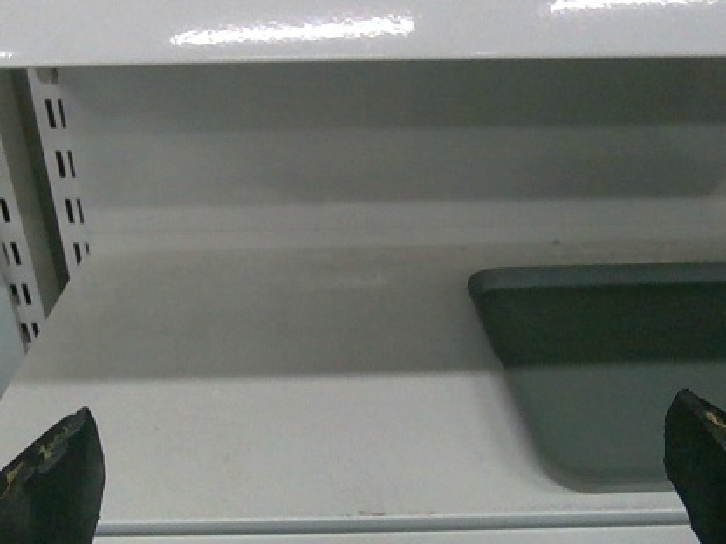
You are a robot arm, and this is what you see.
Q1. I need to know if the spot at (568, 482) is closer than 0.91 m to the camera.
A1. Yes

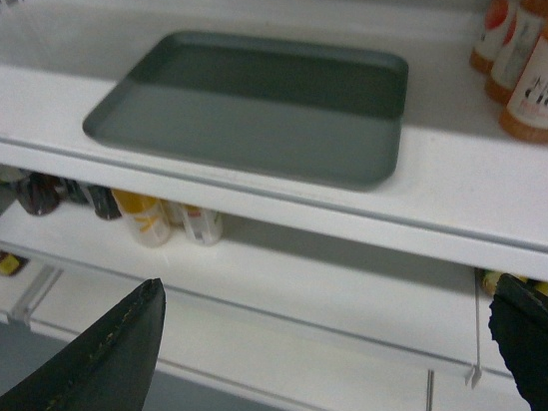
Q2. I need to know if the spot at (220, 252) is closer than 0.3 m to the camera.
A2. No

